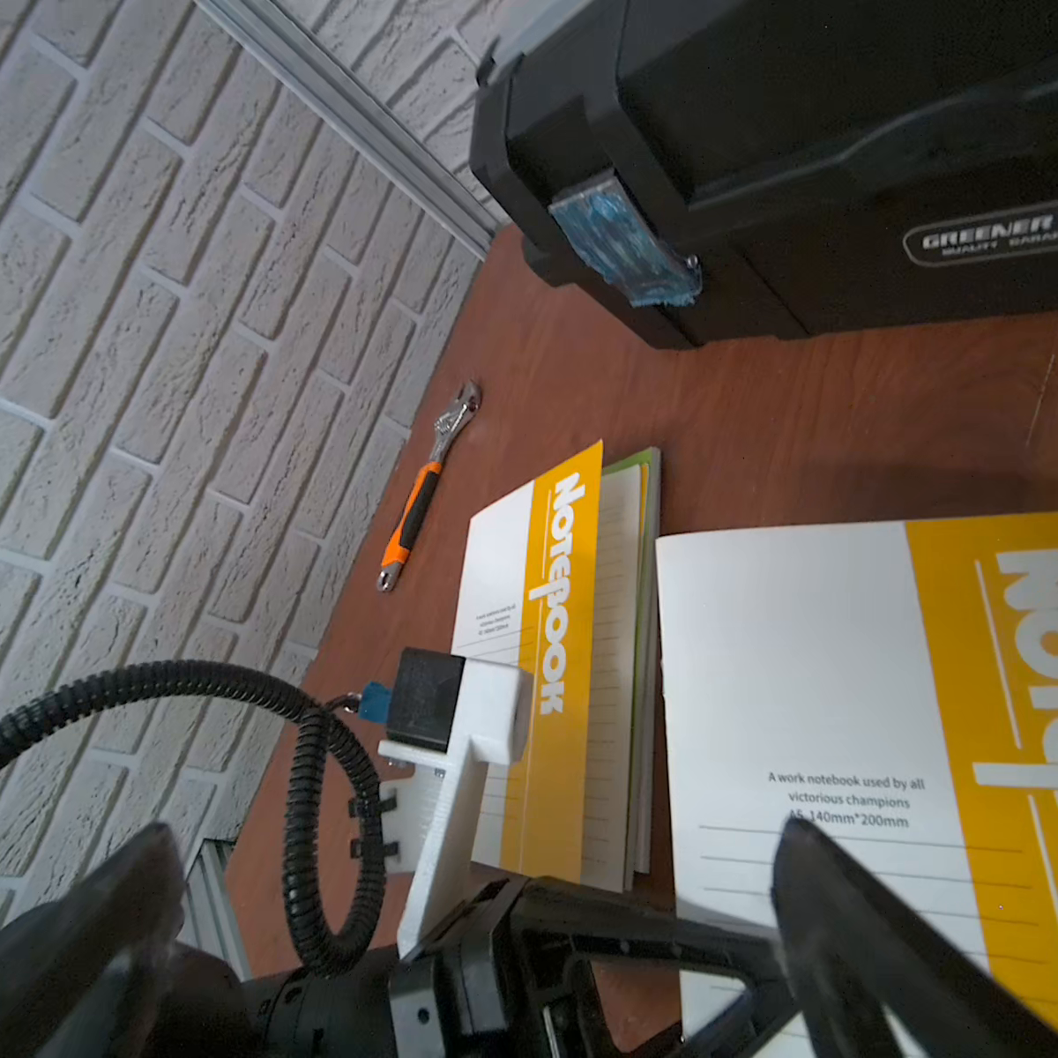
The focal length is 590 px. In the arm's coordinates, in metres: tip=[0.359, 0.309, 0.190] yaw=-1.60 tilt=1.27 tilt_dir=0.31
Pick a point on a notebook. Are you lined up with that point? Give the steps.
Notebook: at (935, 685)
Spot straight below the gripper: (900, 936)
Offset right in the picture ≈ 0.045 m
Offset up in the picture ≈ 0.055 m
Picture right, in the arm's axes = (cos(yaw), sin(yaw)) = (cos(-1.60), sin(-1.60)) = (-0.029, -1.000)
Picture up, in the arm's axes = (-sin(yaw), cos(yaw)) = (1.000, -0.029)
Move = offset right * picture right + offset up * picture up = 0.045 * (-0.029, -1.000) + 0.055 * (1.000, -0.029) = (0.054, -0.047) m
New position = tip + move = (0.359, 0.309) + (0.054, -0.047) = (0.413, 0.262) m
Length of the move = sqrt(0.054^2 + (-0.047)^2) = 0.072 m
Lined up (within 0.02 m)? 0.072 >= 0.02, so no
